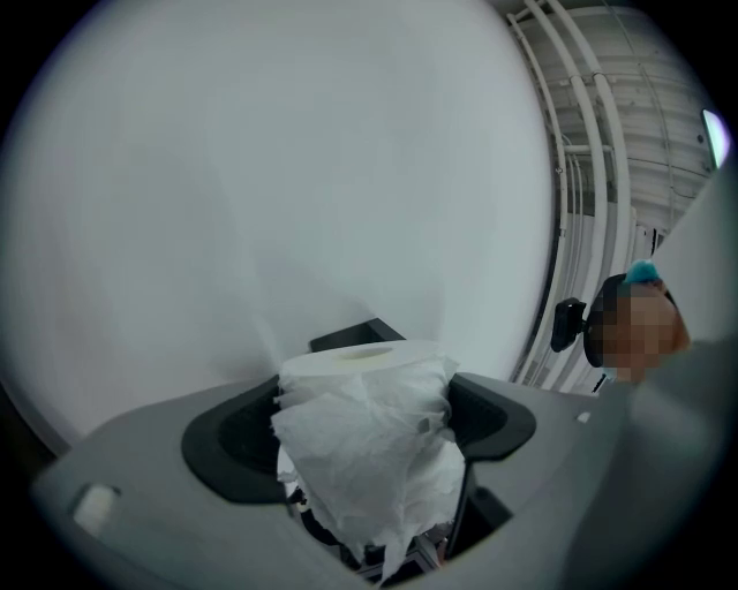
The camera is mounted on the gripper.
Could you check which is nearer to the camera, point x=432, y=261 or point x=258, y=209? Point x=258, y=209
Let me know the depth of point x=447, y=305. 33.4 cm
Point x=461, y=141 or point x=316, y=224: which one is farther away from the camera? Point x=461, y=141
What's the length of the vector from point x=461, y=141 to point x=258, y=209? 36.1 cm
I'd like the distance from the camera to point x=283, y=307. 18.1 cm
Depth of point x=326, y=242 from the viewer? 18.7 cm
